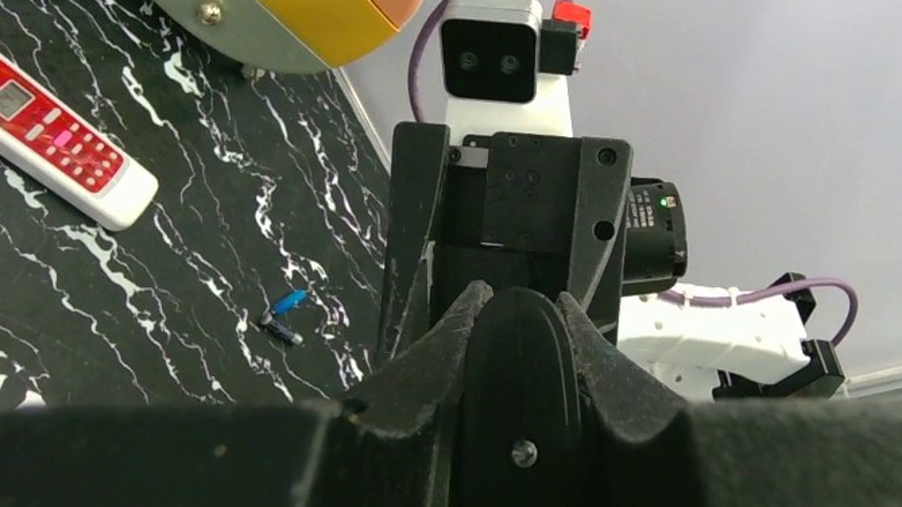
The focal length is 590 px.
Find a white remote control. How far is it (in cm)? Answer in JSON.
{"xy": [22, 122], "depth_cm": 37.1}
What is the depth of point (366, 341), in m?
0.627
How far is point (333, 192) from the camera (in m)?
0.665
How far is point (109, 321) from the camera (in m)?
0.394
